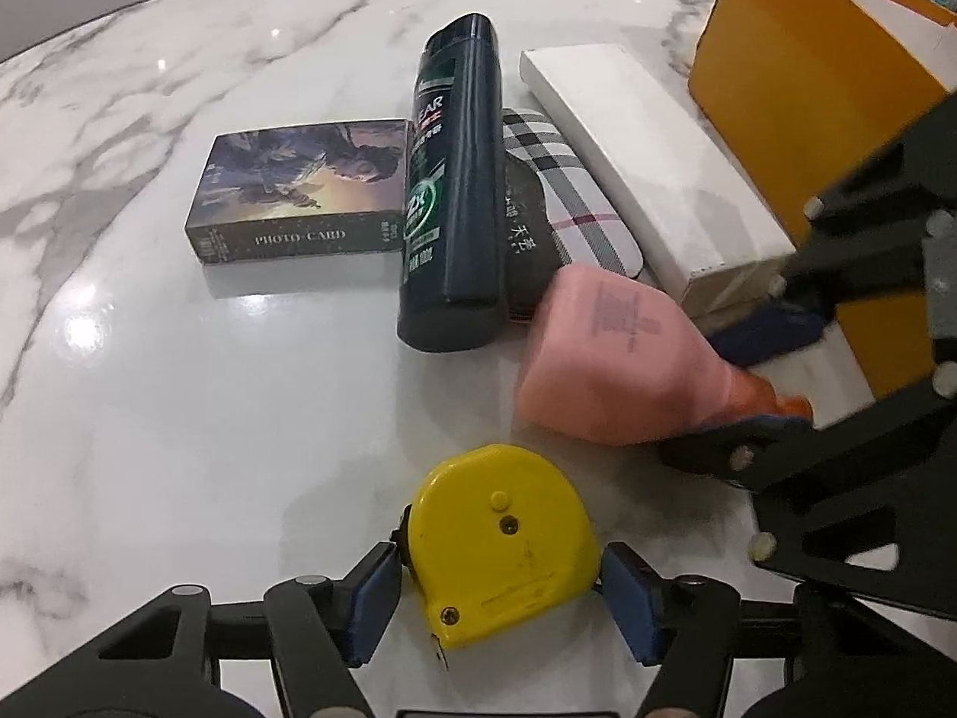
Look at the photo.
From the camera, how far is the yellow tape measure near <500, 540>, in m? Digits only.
0.141

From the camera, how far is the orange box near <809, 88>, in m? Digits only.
0.191

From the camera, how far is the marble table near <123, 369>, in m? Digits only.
0.175

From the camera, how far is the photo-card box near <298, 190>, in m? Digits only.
0.186

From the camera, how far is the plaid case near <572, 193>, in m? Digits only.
0.200

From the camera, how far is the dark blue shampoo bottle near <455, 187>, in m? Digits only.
0.158

